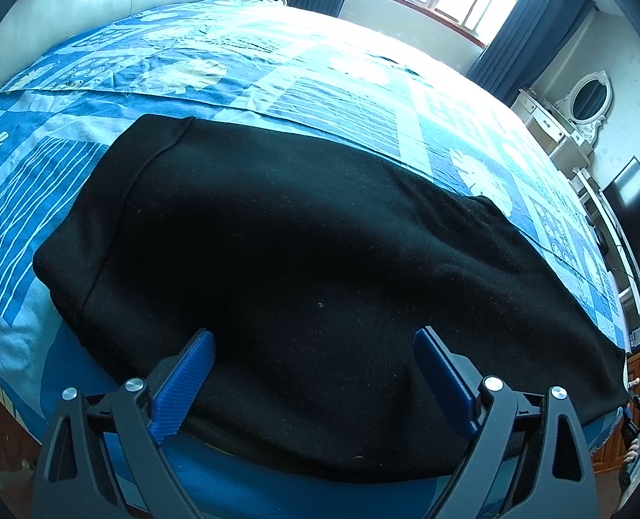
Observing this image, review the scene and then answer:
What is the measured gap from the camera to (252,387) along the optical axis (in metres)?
0.092

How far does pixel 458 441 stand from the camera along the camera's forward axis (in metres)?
0.096

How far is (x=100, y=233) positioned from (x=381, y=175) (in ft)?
0.551

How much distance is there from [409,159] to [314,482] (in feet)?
0.902

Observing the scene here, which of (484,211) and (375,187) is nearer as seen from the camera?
(375,187)

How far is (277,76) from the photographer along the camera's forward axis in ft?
0.912

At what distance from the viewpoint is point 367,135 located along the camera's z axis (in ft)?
0.806

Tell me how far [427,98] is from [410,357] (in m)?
0.513

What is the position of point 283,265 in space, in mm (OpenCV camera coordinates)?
(-16, 2, 111)

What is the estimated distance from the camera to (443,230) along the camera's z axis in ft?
0.557

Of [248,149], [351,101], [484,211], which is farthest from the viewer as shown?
[351,101]

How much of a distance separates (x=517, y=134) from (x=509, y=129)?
0.225 feet

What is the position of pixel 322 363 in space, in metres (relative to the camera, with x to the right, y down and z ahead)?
(0.001, 0.041, 0.099)

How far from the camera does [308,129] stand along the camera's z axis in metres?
0.220

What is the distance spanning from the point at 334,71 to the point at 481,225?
33.1 centimetres

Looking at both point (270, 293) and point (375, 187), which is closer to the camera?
point (270, 293)

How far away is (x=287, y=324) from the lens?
102 mm

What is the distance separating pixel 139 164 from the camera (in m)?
0.110

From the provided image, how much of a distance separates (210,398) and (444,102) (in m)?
0.647

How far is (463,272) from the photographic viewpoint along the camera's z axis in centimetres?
14.5

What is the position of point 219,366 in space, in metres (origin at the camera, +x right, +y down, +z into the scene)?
(-0.040, 0.043, 0.094)

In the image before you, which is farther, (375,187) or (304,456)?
(375,187)

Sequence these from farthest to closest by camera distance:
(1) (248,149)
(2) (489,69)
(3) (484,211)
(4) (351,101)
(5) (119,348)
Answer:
(2) (489,69) → (4) (351,101) → (3) (484,211) → (1) (248,149) → (5) (119,348)
